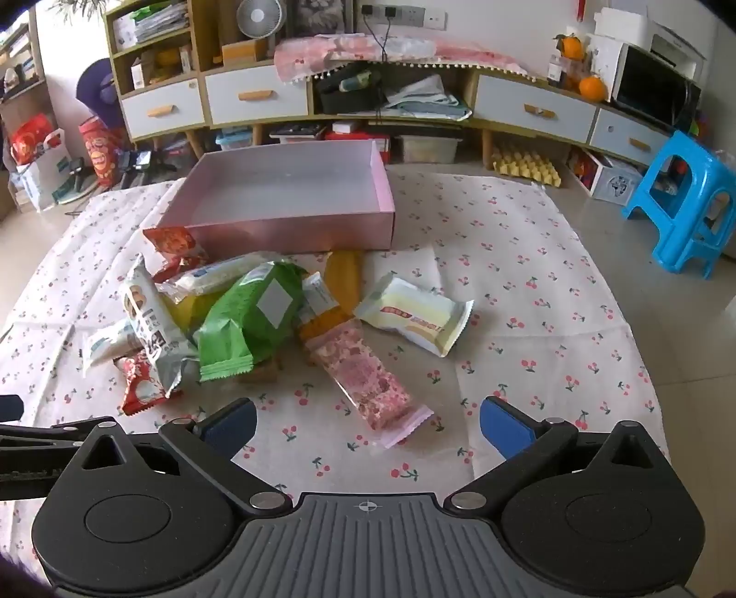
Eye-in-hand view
What is the distance between the point at (611,206) and the pink box at (294,229), measured point to point?
1: 29.2 inches
2: 53.1 inches
2
How much farther from the camera is the point at (540,162) than the point at (455,546)?
1: 12.1 inches
2: 23.3 inches
3: 44.5 inches
3
What's the camera's distance to the point at (530,125)?
1: 37.8 inches
2: 77.4 inches
1
Please tell me the depth of the pink box at (294,229) as seen from the camera.
1: 23.3 inches
2: 43.6 inches
3: 12.5 inches
3
What's the depth to the point at (489,196)?
1: 4.1 inches
2: 8.4 inches
3: 17.0 inches
4: 2.0 inches
3
What depth would a depth sensor at the camera report for the point at (611,206)?
1: 23.7 inches
2: 42.7 inches
2
Find the distance between the point at (481,353) and the camera.
1: 10.7 inches
2: 92.2 inches
3: 44.9 inches
4: 21.9 inches
1
